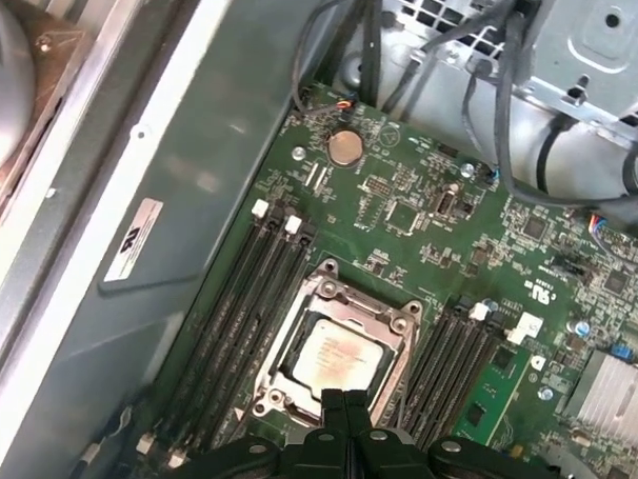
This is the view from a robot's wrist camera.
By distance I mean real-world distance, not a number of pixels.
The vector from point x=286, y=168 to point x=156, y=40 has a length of 6.0 inches.
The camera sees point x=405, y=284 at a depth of 9.7 inches.
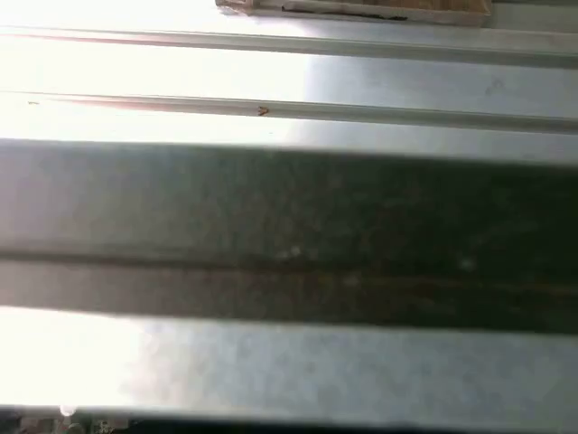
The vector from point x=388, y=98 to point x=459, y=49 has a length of 2.1 inches.
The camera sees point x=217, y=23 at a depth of 8.3 inches.
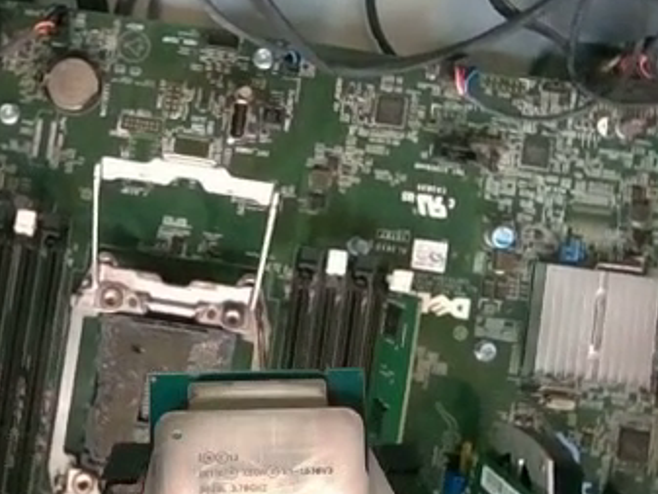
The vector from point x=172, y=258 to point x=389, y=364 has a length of 3.5 inches.
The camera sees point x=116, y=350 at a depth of 11.4 inches.
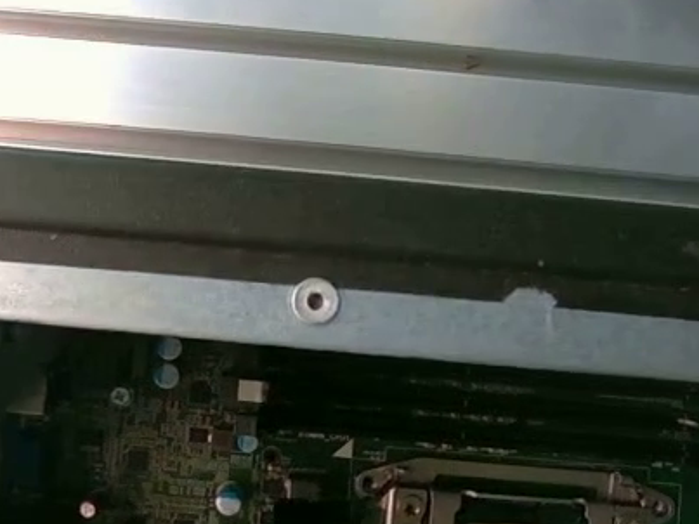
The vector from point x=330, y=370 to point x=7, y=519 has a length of 4.2 inches.
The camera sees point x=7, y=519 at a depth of 7.6 inches.
